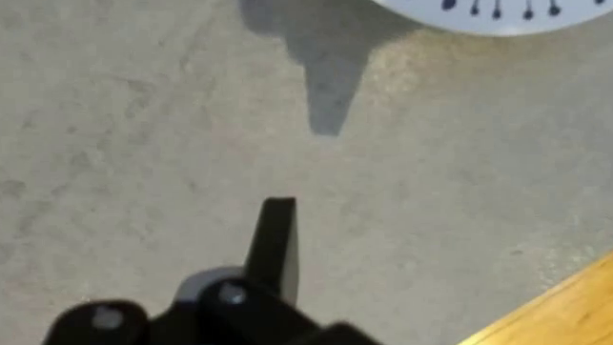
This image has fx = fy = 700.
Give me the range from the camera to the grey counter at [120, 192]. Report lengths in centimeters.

20.5 cm.

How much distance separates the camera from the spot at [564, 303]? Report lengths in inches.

39.7 in.

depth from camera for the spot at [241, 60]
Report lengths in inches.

6.9 in.

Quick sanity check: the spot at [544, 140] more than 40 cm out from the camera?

No.

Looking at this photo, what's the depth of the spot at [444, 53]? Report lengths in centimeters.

16.5 cm.

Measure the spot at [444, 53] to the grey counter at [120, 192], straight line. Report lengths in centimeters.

10.1 cm.

